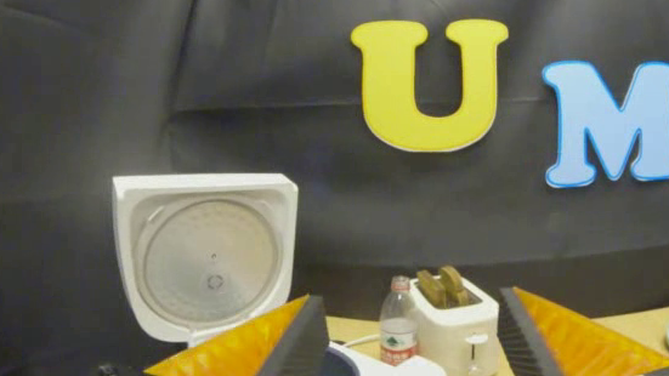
The range from the camera to pixel [551, 360] is 88 mm.
The camera is separated from pixel [404, 330] by 643 mm.
The real-world distance between pixel [475, 295] and pixel [404, 330] is approximately 150 mm.
Measured from the camera, pixel [355, 63] is 871 mm away.
The range from the camera to pixel [475, 295] is 663 mm.
Pixel [539, 256] appears at a camera distance of 789 mm.
Seen from the camera, pixel [423, 282] lies at a depth of 724 mm.
